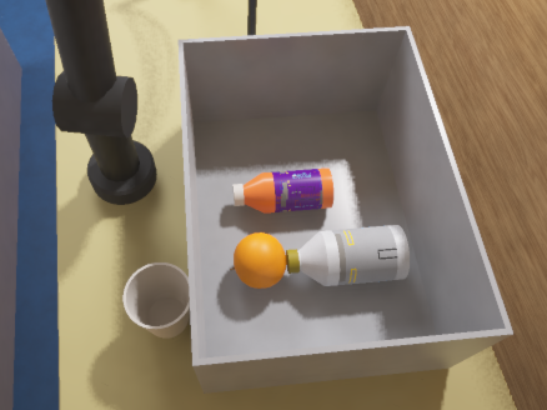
**Question:** Estimate the real-world distance between the point at 402,180 and the point at 546,156. In inches, please. Just the number.
**Answer:** 9.4

**Question:** Tell me the distance between the camera and the point at 301,133. In inches, please. Just the number.
**Answer:** 31.3

**Question:** the depth at the bottle near 352,255? In inches, please. Just the number.
**Answer:** 24.9

**Question:** Does the point at 325,358 lie farther from the camera than the point at 402,180? Answer yes or no.
**Answer:** no

